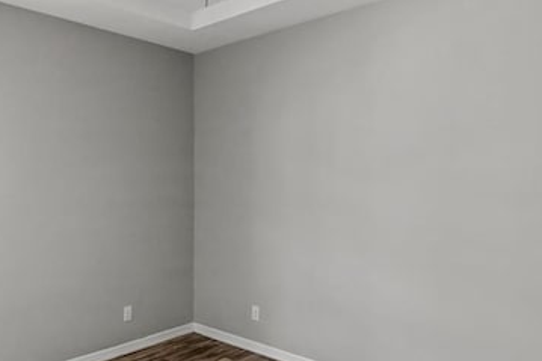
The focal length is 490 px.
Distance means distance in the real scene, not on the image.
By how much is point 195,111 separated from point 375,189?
1898mm

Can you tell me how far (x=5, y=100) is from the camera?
10.2 feet

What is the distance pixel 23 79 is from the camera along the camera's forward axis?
3217 mm

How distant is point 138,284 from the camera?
13.3 feet

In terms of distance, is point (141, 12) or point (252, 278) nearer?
point (141, 12)

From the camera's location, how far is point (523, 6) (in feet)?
9.79

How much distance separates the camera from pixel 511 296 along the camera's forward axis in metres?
3.01

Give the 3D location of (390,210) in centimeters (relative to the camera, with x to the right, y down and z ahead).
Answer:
(78, 21, 345)

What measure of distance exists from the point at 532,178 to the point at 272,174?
5.88 ft

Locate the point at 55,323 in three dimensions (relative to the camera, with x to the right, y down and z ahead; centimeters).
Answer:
(-159, 106, 341)

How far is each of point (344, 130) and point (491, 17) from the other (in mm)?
1105

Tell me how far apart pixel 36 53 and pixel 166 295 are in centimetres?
230

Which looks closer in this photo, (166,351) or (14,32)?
(14,32)

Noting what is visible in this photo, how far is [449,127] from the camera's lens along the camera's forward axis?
10.6ft

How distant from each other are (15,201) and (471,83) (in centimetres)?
303

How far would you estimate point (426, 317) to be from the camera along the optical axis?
3294 millimetres

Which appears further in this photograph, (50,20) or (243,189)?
(243,189)

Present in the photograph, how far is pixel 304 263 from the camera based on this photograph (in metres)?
3.87

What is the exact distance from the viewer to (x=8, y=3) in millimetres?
3125

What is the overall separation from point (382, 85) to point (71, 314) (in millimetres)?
2800

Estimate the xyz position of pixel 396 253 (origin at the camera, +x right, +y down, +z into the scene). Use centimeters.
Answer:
(81, 49, 342)
